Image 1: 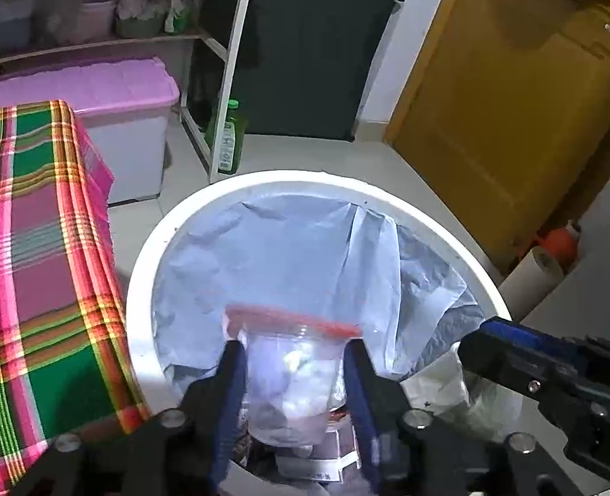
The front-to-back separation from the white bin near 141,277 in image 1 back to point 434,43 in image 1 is 1060 millimetres.
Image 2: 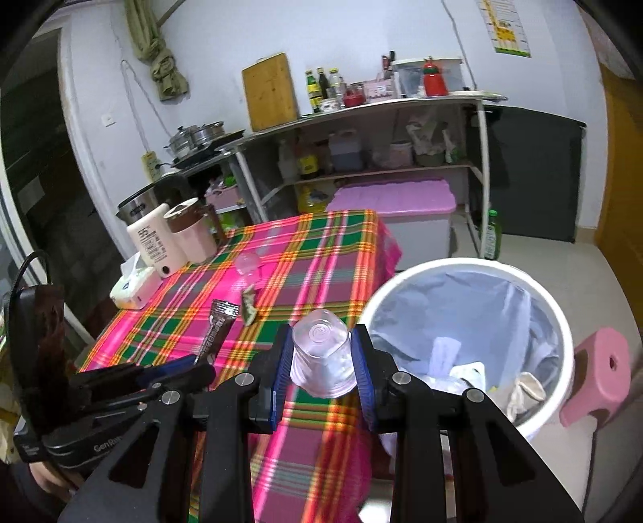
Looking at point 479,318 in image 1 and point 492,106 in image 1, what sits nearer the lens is point 479,318 in image 1.
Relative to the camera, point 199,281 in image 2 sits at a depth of 456 millimetres.
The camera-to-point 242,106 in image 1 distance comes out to 1212 millimetres.
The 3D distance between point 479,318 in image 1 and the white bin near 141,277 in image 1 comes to 226 millimetres.
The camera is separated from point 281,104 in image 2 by 1110 millimetres.
